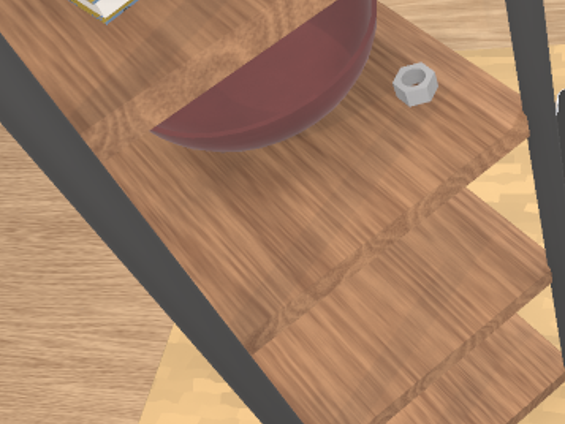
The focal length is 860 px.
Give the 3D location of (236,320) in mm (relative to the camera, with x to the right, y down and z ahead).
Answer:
(-20, 49, 391)

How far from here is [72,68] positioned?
31.0cm

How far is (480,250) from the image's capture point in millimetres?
531

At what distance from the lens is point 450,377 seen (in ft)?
2.073

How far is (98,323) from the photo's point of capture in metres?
1.722

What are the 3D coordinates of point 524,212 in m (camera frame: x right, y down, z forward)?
(0.209, 0.000, 0.719)

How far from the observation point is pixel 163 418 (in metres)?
0.716

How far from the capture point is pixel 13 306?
1.829 metres

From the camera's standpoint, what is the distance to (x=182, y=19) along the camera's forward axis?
1.008ft

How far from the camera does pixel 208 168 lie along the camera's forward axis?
45.9 cm

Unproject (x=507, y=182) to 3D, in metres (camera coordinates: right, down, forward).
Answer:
(0.200, -0.027, 0.745)

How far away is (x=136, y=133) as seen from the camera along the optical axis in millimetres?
297
